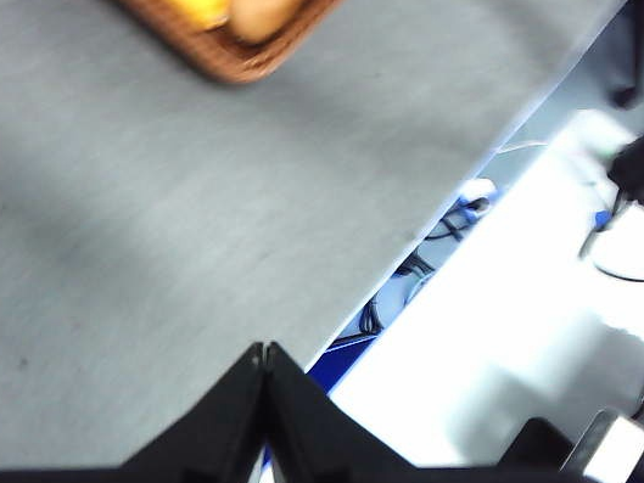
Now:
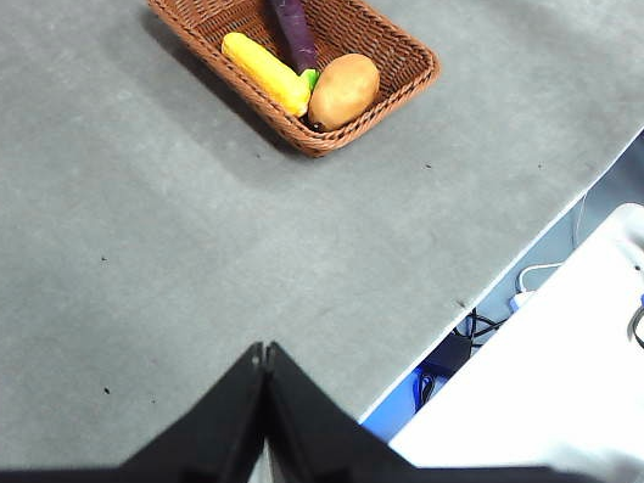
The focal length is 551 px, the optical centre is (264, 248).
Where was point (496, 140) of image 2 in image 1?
[450, 40]
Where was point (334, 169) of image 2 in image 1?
[266, 85]
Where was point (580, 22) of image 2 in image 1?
out of view
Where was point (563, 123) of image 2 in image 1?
[523, 17]
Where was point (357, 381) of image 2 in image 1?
[301, 330]
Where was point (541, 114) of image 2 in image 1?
[500, 7]
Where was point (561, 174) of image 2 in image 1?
[519, 79]
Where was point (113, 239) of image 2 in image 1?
[13, 184]
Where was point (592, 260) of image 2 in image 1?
[547, 178]
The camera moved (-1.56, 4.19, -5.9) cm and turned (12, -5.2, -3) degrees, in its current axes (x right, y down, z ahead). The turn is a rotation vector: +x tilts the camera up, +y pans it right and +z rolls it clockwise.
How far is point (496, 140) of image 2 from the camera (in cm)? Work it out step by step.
Match in image 1: (450, 40)
Lens distortion: small
Without the rotation = (450, 40) rotated by (-12, 5.2, 3) degrees = (504, 170)
Shift in y = 170 − 140 = 30 px
Pixels from centre = 170 − 248 = -78 px
Depth = (focal length × move down − pixels from centre × move ahead) ÷ shift = (551 × 4.19 − (-78) × (-5.9)) ÷ 30 = (2308.69 − 460.2) ÷ 30 = 1848.49 ÷ 30 = 61.6 cm
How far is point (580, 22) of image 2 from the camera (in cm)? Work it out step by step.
Match in image 1: out of view, so can't triangulate
Depth by eye ≈ 72.5 cm
